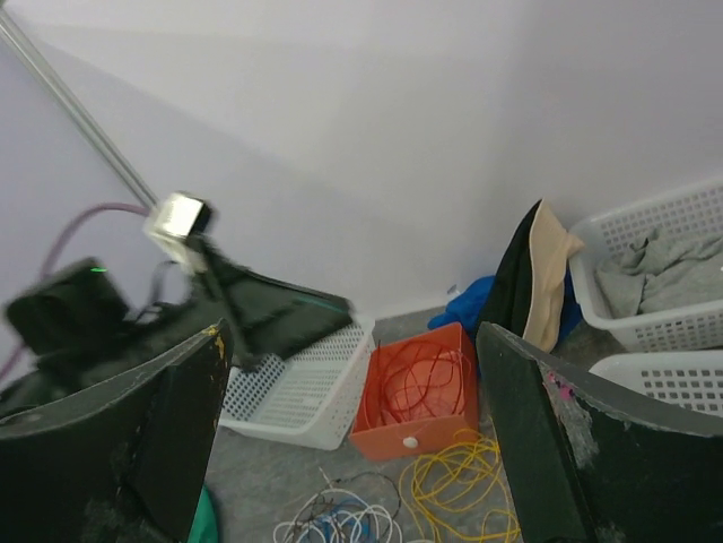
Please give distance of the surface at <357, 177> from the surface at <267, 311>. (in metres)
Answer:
Approximately 0.574 metres
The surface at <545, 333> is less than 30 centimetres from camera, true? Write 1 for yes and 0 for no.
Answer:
0
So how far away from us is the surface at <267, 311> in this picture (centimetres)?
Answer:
Approximately 31.5 centimetres
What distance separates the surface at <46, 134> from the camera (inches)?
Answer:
Approximately 36.1 inches
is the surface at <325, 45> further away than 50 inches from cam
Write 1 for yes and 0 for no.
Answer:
0
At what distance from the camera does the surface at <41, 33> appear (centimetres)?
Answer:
Approximately 88.9 centimetres
